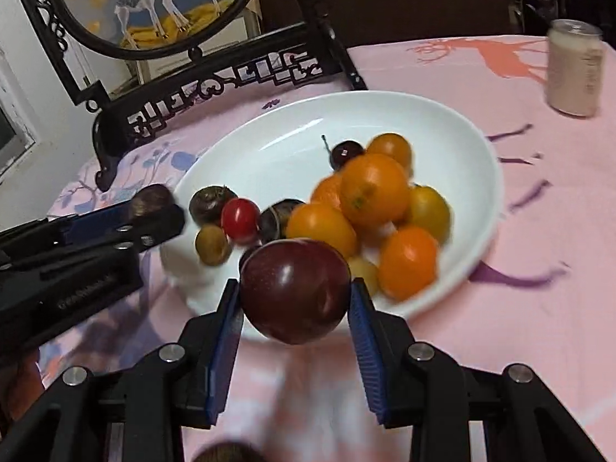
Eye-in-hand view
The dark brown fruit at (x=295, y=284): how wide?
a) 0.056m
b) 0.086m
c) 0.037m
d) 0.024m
c) 0.037m
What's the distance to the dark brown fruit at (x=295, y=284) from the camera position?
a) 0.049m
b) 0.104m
b) 0.104m
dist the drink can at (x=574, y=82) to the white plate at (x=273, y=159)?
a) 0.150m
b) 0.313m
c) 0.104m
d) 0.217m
b) 0.313m
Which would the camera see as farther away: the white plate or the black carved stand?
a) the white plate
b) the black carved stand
b) the black carved stand
